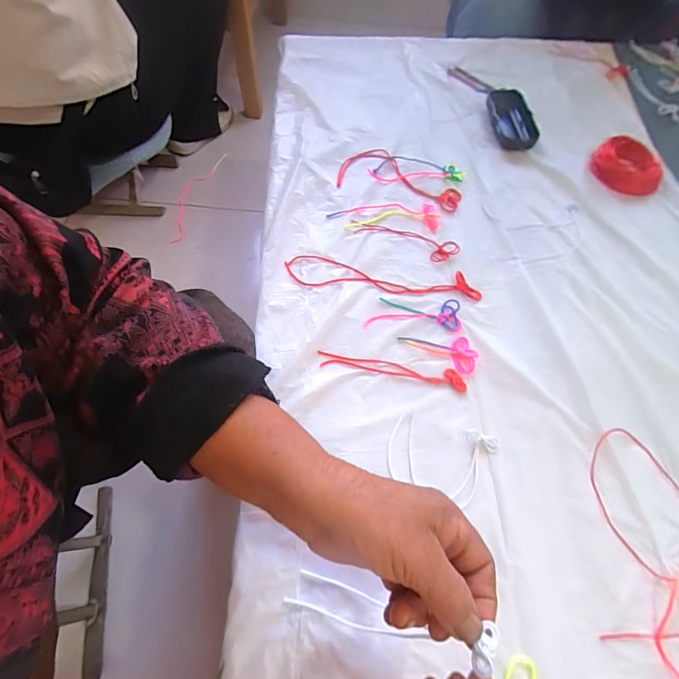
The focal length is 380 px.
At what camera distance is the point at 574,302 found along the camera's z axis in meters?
0.425

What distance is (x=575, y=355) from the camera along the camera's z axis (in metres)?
0.393

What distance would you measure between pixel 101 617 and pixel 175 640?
0.433ft

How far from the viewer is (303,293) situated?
428 mm

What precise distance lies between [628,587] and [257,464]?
0.319 metres

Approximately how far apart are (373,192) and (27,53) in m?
0.628

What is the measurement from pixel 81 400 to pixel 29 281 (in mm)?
82

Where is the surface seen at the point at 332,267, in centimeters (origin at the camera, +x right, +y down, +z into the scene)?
(-0.8, -8.4, 44.6)

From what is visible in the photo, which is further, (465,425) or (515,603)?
(465,425)

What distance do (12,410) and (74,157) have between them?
32.31 inches

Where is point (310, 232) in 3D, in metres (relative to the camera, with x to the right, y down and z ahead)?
(-0.035, -0.131, 0.472)

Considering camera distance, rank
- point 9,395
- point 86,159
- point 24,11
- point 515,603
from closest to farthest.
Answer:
1. point 9,395
2. point 515,603
3. point 24,11
4. point 86,159

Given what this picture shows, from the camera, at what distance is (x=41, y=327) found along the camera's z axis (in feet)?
0.688

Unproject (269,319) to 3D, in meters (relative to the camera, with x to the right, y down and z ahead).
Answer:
(-0.075, -0.021, 0.410)

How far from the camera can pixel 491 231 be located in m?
0.479

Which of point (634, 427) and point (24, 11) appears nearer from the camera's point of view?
point (634, 427)

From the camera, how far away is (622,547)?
32.1 centimetres

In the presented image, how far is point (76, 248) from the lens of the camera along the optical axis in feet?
0.759

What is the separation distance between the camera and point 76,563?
2.074ft

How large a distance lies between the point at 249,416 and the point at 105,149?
845mm

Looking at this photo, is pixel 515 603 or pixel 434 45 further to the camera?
pixel 434 45

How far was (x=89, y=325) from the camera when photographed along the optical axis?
0.242 m

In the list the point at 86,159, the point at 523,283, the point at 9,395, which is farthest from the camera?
the point at 86,159
